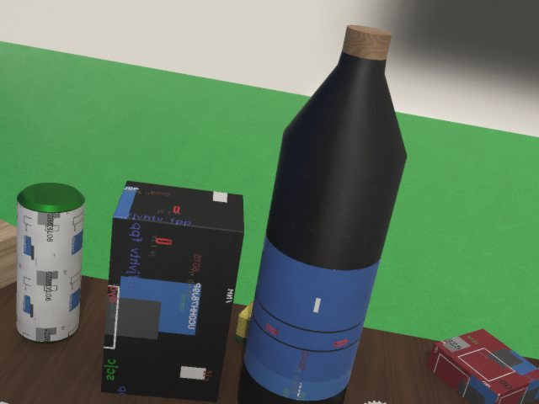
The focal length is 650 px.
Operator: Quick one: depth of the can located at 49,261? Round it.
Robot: 53cm
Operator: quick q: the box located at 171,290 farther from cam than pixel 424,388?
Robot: No
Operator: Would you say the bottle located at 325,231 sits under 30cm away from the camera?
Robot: No
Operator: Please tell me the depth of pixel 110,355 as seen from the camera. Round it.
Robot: 51cm
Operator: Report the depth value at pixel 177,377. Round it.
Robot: 52cm
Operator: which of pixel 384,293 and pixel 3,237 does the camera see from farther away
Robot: Pixel 384,293
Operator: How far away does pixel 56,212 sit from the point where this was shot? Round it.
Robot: 51cm
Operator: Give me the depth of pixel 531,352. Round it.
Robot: 215cm
